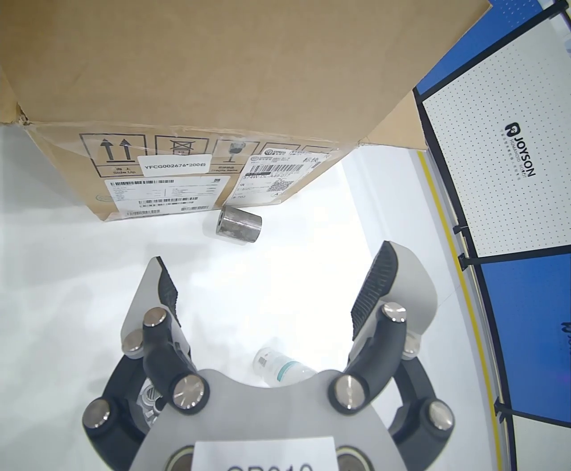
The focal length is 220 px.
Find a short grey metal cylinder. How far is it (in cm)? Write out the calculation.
Pixel: (238, 225)
Endpoints: (218, 218), (260, 230)
Size in the image = √((260 − 218)² + (230 − 218)²) = 44 px
True size ≈ 5.4 cm
Distance from the camera = focal length × true size / size in the image = 220 × 5.4 / 44 = 27.0 cm
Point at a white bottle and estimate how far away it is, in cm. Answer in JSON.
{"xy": [274, 367], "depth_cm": 24.1}
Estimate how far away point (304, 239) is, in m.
0.344
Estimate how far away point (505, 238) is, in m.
1.546
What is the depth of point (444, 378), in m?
1.388
